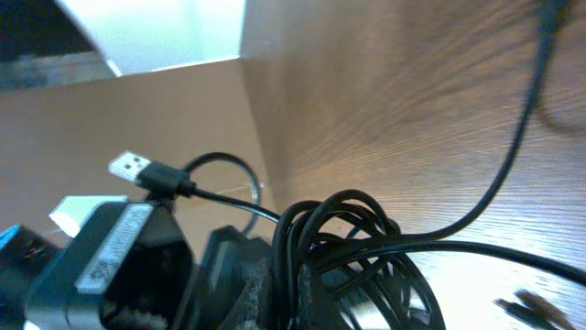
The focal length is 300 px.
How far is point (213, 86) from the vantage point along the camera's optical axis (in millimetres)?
945

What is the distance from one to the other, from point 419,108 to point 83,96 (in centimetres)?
96.0

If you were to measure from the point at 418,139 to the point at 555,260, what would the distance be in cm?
11.2

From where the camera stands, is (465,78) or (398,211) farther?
(398,211)

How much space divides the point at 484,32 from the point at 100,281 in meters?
0.21

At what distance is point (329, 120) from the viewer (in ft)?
1.29

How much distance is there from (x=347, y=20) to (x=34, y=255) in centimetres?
30.3

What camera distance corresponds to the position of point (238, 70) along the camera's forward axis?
96.6cm

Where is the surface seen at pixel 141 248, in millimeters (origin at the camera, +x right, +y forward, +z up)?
(-49, 98, -28)

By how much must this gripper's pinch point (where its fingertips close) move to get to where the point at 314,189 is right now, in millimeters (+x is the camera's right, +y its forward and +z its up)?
(42, 424, -9)

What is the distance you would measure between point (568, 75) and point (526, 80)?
1.8 cm

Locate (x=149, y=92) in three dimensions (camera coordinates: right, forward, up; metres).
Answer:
(-0.430, 0.904, 0.220)

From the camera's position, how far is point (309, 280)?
0.07 m

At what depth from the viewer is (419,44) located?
0.21 m

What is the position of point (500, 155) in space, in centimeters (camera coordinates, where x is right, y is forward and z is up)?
(12.1, 17.0, 0.5)

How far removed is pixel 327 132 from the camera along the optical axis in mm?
408

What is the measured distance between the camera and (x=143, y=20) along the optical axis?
27.25 inches

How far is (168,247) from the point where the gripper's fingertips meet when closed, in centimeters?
4.9

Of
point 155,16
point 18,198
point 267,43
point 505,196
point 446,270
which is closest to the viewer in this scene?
point 505,196

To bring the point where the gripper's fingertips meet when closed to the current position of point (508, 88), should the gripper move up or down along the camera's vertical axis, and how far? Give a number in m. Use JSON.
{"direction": "up", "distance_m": 0.075}

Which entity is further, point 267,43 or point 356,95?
point 267,43

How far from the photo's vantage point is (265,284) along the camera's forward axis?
0.07m

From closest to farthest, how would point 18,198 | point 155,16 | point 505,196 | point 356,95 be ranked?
point 505,196
point 356,95
point 155,16
point 18,198

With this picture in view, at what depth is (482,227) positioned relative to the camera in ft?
0.64

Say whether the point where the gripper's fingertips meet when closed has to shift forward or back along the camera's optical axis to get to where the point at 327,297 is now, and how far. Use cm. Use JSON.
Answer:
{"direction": "back", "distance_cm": 2.7}

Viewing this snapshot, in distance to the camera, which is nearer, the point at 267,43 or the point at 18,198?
the point at 267,43

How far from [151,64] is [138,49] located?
3.33 inches
